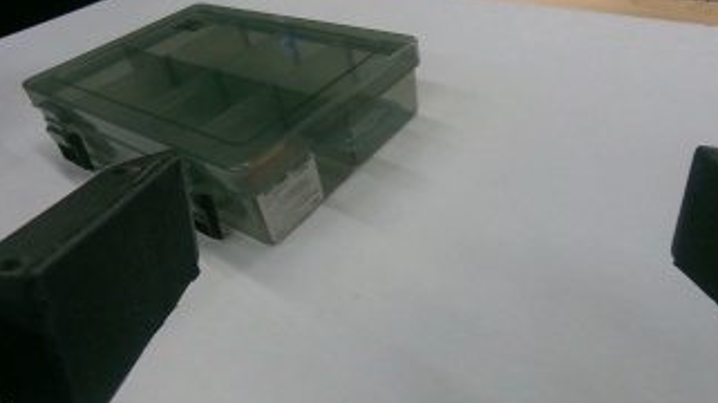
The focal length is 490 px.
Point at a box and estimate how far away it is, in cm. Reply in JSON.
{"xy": [274, 95], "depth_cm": 24.2}
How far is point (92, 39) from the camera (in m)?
0.47
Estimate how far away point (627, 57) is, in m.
0.32
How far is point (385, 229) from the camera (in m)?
0.22
